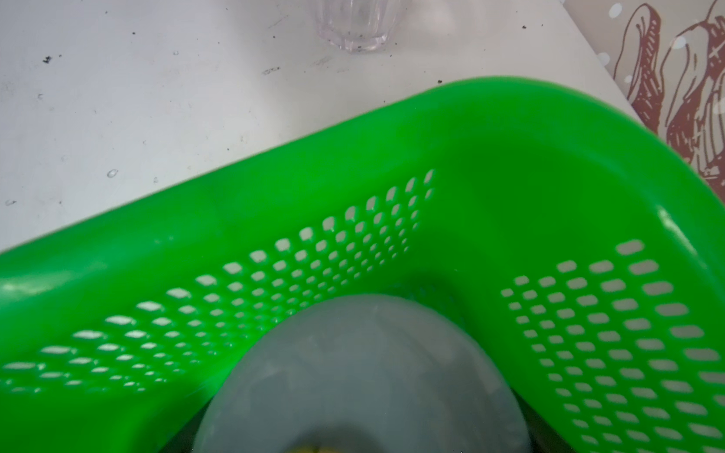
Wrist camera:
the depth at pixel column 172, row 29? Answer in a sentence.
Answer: The camera sees pixel column 172, row 29 at a depth of 19.4 centimeters.
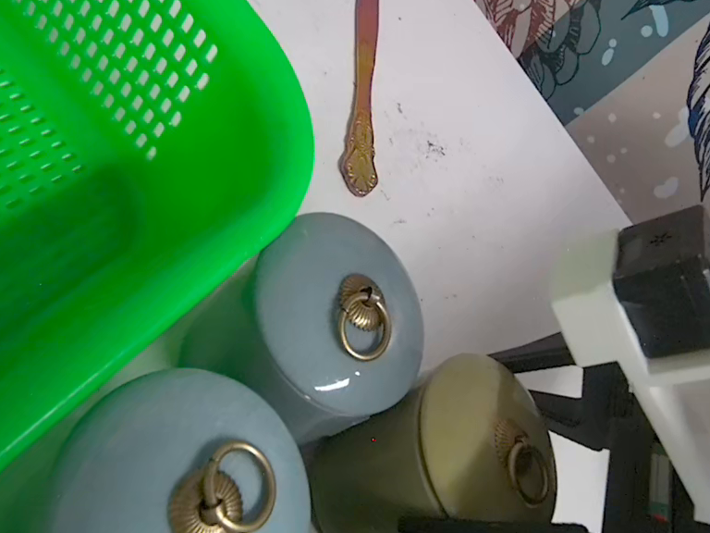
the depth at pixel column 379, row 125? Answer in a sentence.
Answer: The camera sees pixel column 379, row 125 at a depth of 44.4 centimeters.
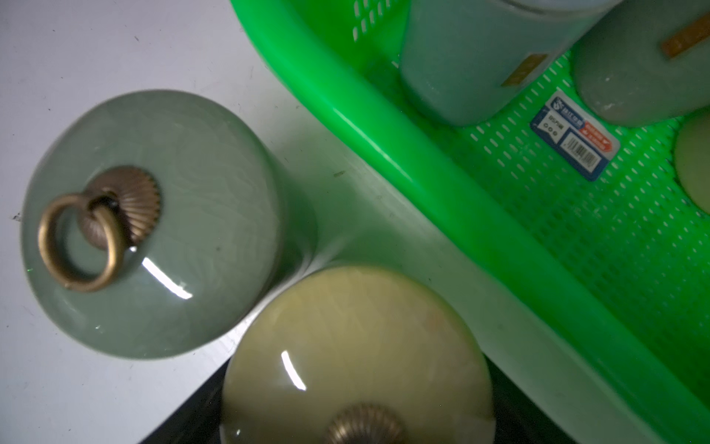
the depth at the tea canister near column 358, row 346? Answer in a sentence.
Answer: The camera sees the tea canister near column 358, row 346 at a depth of 6.6 centimeters.
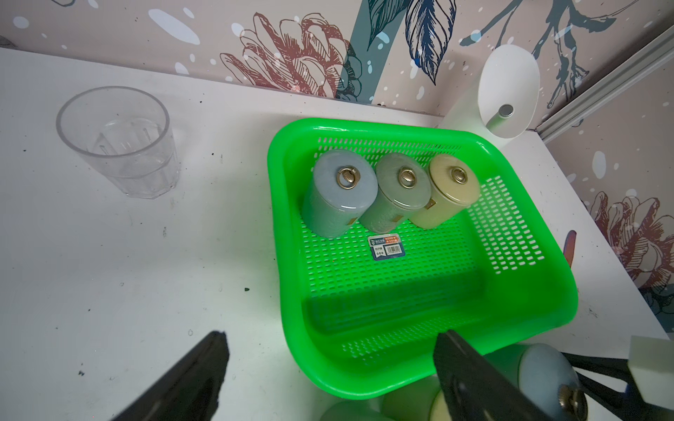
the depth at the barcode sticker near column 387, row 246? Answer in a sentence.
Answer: The camera sees the barcode sticker near column 387, row 246 at a depth of 35.2 centimeters.
